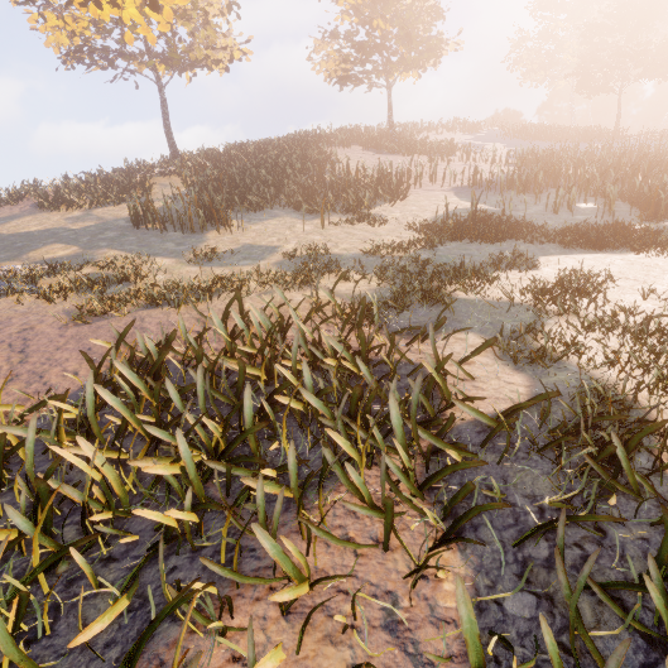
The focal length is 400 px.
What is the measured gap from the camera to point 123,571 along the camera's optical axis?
3.04m

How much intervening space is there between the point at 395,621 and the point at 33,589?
8.19 ft

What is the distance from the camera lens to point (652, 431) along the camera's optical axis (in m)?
3.19

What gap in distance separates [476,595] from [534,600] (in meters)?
0.37

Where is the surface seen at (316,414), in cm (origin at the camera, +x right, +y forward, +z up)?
(-18, 434, -86)

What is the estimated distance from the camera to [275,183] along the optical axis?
65.4 ft

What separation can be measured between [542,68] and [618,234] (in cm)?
4891

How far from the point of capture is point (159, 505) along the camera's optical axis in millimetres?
3569

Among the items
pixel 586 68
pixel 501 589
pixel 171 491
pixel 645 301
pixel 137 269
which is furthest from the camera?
pixel 586 68

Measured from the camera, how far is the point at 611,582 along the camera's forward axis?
2542mm

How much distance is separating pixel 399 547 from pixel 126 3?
2010 centimetres

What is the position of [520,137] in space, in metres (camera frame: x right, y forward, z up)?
(17.96, 37.34, 18.86)

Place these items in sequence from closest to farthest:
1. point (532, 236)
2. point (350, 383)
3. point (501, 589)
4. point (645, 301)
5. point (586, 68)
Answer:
point (501, 589) → point (350, 383) → point (645, 301) → point (532, 236) → point (586, 68)

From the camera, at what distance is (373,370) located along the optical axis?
557 centimetres

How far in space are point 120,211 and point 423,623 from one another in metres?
20.1

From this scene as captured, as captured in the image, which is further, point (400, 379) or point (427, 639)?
point (400, 379)

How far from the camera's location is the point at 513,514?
324 cm

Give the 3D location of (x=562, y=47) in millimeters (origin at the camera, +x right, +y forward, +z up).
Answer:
(25340, 42656, 31699)

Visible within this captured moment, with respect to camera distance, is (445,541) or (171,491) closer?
(445,541)

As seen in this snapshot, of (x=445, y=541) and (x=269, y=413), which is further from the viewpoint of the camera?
(x=269, y=413)

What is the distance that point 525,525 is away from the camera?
3.13 metres

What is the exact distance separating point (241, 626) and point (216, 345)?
450 cm

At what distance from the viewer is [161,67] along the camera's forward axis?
84.0 ft
